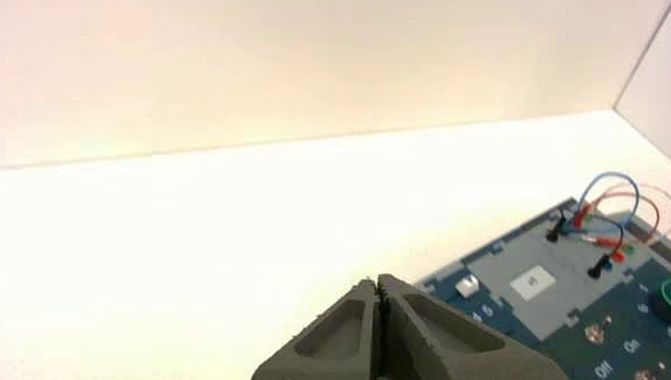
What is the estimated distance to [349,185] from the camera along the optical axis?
2.236ft

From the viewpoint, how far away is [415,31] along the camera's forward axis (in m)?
0.679

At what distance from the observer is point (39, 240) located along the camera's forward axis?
1.815 ft

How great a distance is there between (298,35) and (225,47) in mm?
92

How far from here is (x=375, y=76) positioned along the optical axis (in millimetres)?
708

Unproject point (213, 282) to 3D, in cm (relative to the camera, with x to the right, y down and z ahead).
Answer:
(-13.2, 10.2, 53.9)

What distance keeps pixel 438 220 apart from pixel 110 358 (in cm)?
41.3

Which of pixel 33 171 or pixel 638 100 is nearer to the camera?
pixel 33 171

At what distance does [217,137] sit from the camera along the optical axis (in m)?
0.696

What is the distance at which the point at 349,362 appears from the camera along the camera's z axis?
0.084 m

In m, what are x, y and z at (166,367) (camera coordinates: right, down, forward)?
(-0.159, 0.168, 0.463)

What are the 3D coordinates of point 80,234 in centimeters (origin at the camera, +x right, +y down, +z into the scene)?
(-29.0, 5.1, 56.7)

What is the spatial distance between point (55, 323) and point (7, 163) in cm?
25.4

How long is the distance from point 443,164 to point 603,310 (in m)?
0.328

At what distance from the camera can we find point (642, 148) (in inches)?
33.01

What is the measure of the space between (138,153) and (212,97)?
129 millimetres

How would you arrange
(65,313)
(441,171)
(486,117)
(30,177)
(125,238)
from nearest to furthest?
(65,313)
(125,238)
(30,177)
(441,171)
(486,117)

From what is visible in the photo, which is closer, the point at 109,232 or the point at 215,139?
the point at 109,232

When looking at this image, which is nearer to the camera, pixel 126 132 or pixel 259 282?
pixel 259 282

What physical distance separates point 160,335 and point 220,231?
0.487ft

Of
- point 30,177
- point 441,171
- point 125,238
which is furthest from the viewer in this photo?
point 441,171

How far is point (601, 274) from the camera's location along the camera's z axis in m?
0.504

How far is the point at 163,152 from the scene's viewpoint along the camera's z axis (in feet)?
2.243
